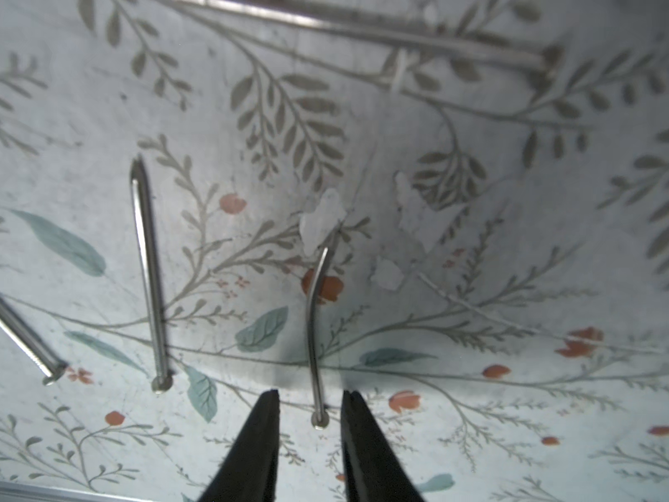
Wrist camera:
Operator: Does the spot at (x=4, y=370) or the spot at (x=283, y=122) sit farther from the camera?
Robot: the spot at (x=4, y=370)
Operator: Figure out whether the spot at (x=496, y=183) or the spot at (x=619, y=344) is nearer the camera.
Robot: the spot at (x=496, y=183)
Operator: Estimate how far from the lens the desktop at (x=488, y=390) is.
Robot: 10.5 cm
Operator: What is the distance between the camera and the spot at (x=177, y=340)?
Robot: 9.3 cm
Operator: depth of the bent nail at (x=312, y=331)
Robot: 9.1 cm
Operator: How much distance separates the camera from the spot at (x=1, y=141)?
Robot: 6.2 cm
